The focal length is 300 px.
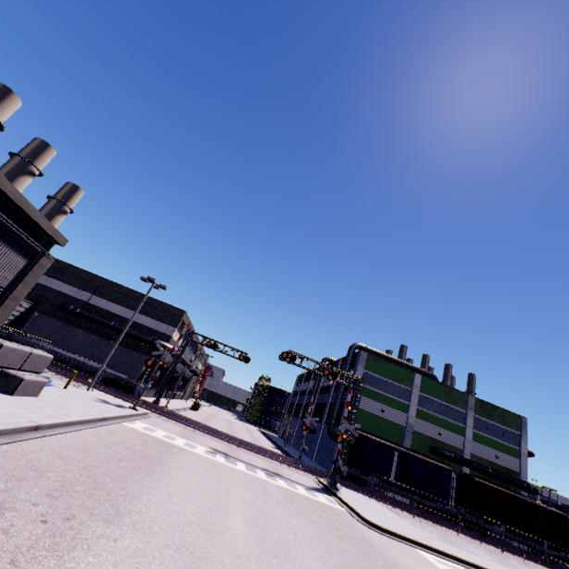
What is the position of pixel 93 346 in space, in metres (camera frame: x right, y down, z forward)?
(-19.42, 6.33, 30.44)

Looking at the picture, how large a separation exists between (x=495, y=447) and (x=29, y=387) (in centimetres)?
4910

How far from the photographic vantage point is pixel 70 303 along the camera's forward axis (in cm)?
3601

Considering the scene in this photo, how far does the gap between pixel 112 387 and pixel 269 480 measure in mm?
21541

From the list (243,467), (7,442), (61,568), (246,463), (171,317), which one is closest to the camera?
(61,568)

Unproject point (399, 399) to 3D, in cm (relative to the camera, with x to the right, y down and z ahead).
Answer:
(1508, 1507, 3834)

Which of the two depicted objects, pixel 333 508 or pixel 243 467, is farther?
pixel 243 467

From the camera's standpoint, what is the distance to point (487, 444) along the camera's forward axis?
38144mm

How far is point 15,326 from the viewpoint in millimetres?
31422

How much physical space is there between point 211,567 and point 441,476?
33.6m

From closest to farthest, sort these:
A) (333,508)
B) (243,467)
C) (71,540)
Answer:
(71,540) → (333,508) → (243,467)

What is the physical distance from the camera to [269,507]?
493 inches

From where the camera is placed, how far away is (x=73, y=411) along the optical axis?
14403mm

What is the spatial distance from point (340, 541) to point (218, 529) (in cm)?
615

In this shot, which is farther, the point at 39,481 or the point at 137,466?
the point at 137,466

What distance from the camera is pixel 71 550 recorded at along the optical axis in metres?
5.33

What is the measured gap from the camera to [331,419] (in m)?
36.8

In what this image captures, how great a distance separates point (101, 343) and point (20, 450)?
81.4ft

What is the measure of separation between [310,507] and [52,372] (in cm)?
2414

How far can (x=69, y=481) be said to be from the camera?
309 inches

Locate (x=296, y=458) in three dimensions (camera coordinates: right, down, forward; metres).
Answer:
(1.44, 20.32, 34.46)

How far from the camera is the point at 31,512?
5964 millimetres

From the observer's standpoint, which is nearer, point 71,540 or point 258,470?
point 71,540
